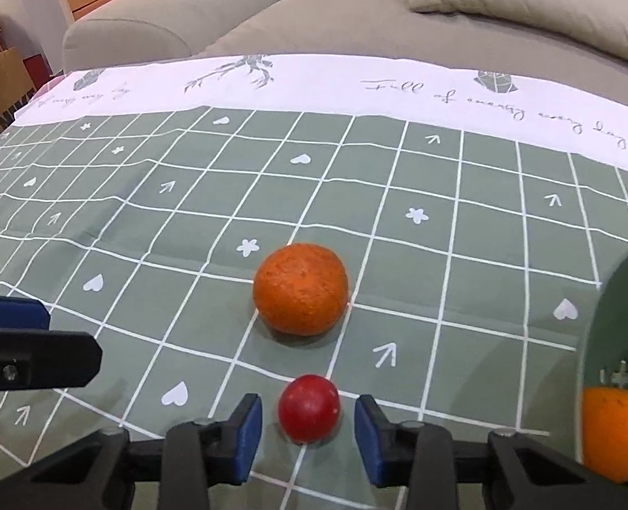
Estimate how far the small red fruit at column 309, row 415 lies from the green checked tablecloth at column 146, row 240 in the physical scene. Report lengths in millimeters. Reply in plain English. It's about 179 mm.
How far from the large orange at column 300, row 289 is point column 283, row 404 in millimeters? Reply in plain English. Estimated: 53 mm.
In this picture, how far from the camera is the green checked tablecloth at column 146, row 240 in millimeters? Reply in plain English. It's 280 mm away.
